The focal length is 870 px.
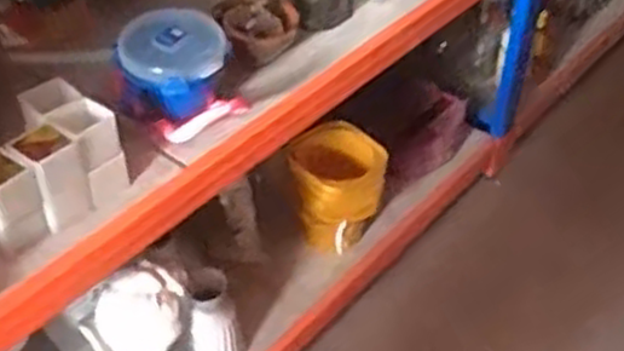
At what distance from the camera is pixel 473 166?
6.169 feet

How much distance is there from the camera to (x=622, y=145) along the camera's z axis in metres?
2.042

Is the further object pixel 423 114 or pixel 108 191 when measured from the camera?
pixel 423 114

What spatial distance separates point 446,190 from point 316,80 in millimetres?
647

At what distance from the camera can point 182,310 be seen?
46.29 inches

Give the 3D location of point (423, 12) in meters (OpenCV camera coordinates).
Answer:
(0.179, -0.259, 1.391)

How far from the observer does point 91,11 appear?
4.448ft

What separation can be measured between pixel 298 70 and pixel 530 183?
867 mm

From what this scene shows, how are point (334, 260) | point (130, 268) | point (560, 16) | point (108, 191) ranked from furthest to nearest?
point (560, 16) > point (334, 260) > point (130, 268) > point (108, 191)

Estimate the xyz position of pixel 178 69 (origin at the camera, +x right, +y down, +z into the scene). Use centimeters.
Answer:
(-16.5, -13.1, 108.5)

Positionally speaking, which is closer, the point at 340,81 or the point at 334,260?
the point at 340,81

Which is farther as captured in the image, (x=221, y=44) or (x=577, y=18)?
(x=577, y=18)

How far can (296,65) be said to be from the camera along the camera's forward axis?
1.256m

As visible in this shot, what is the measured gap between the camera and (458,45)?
6.787 feet

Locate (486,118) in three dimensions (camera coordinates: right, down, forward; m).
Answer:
(0.371, -0.122, 1.845)

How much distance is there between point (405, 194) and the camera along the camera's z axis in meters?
1.748

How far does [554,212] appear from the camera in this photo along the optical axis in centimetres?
187.7

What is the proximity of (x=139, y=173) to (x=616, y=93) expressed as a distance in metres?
1.431

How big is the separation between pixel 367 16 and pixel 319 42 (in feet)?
0.401

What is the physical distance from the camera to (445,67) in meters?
2.095

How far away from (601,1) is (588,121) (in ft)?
1.085

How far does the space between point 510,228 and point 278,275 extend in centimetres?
54.4

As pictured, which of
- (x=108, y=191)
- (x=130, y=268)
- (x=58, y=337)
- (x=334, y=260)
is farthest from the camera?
(x=334, y=260)
